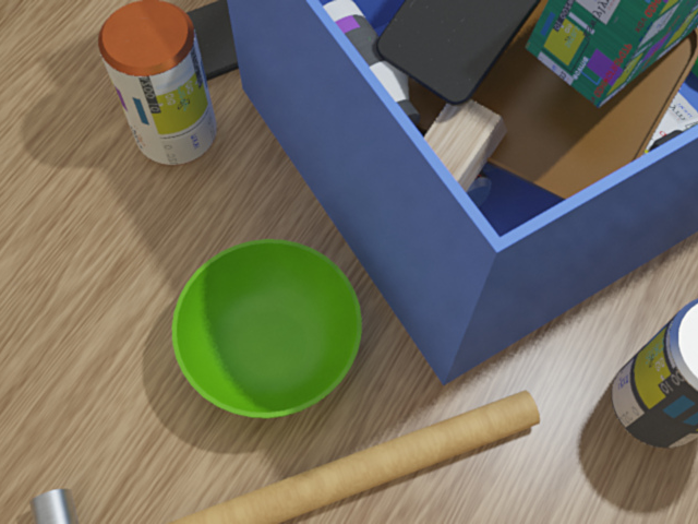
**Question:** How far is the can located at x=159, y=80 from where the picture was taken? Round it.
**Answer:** approximately 56cm

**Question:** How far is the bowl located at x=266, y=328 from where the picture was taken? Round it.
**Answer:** approximately 60cm

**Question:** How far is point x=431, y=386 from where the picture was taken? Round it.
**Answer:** approximately 59cm

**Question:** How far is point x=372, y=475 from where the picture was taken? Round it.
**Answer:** approximately 54cm

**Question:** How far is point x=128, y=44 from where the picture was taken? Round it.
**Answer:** approximately 56cm

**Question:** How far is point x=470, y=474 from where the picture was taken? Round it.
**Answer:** approximately 56cm

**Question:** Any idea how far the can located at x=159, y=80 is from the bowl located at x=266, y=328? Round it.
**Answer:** approximately 19cm

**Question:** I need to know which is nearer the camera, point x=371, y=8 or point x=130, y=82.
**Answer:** point x=130, y=82

